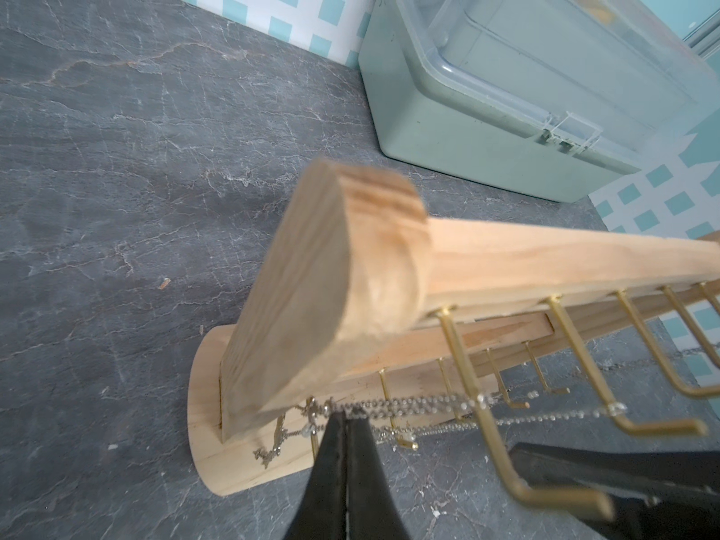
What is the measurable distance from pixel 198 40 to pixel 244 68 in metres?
0.053

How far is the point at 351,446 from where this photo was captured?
7.9 centimetres

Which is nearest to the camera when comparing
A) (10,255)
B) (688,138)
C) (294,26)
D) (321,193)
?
(321,193)

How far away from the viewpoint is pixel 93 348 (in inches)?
6.60

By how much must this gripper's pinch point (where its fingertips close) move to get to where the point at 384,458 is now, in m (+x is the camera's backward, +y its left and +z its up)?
(-0.123, -0.021, -0.077)

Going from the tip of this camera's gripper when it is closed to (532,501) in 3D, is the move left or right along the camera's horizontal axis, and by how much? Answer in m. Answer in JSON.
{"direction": "right", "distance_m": 0.031}

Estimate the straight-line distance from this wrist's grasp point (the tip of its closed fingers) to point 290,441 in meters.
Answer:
0.109

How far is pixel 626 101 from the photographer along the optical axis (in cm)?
38.0

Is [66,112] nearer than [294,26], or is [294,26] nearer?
[66,112]

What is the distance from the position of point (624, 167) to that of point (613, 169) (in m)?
0.012

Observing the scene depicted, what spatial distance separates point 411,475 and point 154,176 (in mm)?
286

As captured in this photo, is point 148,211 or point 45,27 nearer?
point 148,211

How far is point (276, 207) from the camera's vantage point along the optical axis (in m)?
0.268

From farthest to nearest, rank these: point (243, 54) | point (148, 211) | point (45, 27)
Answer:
point (243, 54) → point (45, 27) → point (148, 211)

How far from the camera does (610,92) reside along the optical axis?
1.189 feet

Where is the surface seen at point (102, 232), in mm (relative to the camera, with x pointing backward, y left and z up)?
(-194, 174, 24)

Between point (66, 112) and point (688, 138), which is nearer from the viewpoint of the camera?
point (66, 112)

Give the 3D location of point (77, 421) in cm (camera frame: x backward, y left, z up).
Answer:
(-15.3, 14.9, -7.4)

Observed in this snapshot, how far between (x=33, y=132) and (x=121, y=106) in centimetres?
6.3

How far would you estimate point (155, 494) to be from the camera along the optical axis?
0.156 m

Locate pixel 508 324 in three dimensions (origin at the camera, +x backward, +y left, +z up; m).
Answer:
(-0.200, -0.095, -0.032)

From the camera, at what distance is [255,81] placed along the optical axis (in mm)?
325

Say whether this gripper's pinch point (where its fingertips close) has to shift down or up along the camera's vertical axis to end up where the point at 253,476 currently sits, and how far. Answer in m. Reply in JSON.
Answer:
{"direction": "down", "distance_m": 0.061}

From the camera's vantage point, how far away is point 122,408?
0.163 m

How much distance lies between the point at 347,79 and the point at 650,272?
0.410 m

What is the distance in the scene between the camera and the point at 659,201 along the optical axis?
590 mm

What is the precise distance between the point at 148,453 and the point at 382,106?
14.50 inches
